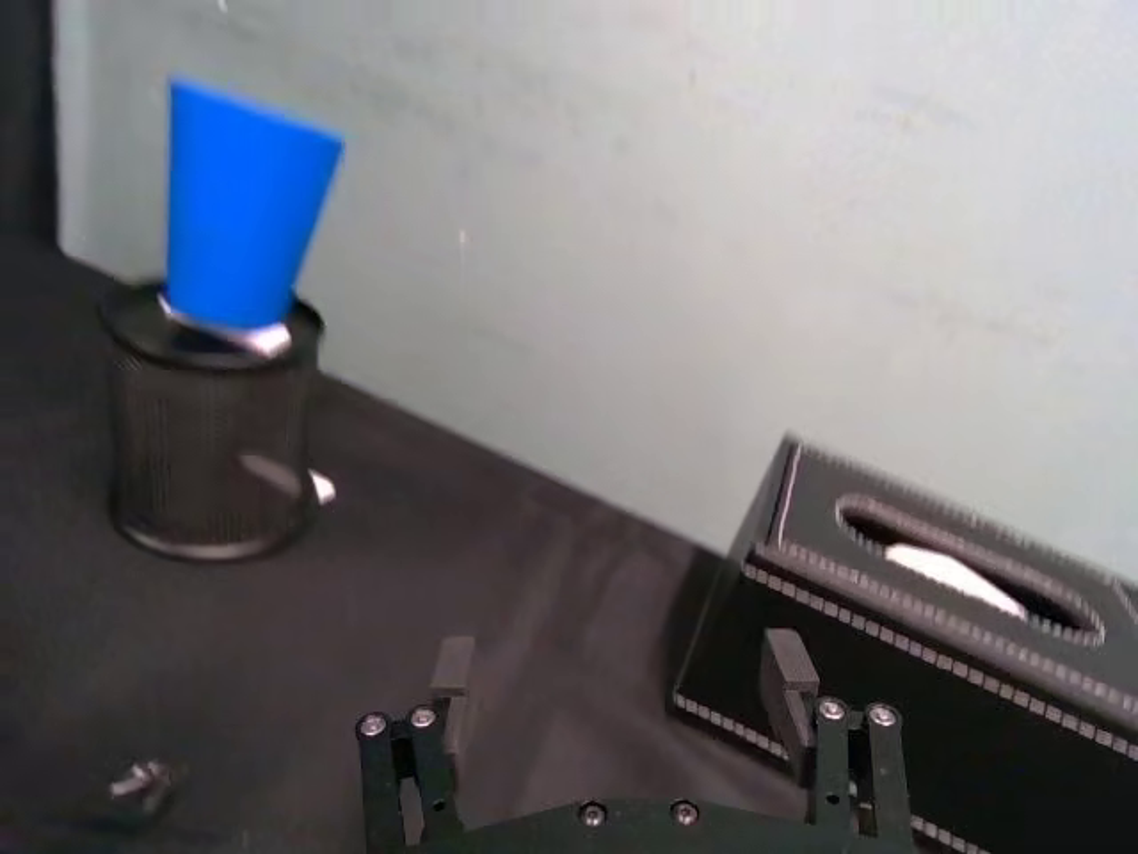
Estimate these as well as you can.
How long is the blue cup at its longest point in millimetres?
~84 mm

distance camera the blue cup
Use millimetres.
~246 mm

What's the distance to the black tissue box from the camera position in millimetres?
~251 mm

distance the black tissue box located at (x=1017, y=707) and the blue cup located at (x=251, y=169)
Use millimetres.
~335 mm

